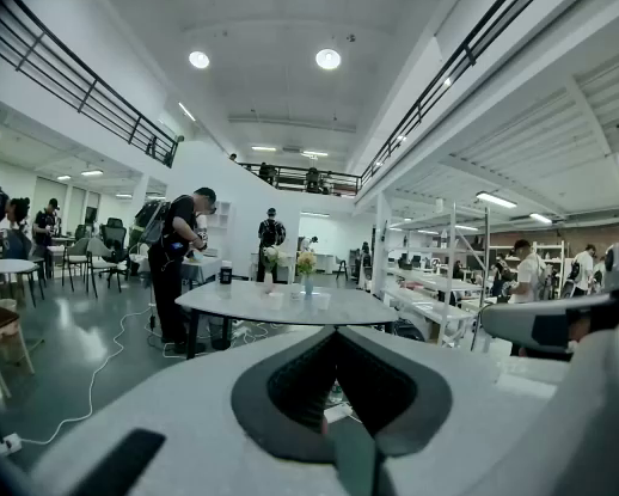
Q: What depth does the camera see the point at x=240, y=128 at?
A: 6.01 metres
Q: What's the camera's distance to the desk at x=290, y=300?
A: 1.05 metres
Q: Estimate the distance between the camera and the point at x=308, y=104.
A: 4.77 metres
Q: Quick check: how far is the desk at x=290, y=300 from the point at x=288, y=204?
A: 3.84 metres
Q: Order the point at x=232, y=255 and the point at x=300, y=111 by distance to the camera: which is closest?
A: the point at x=232, y=255
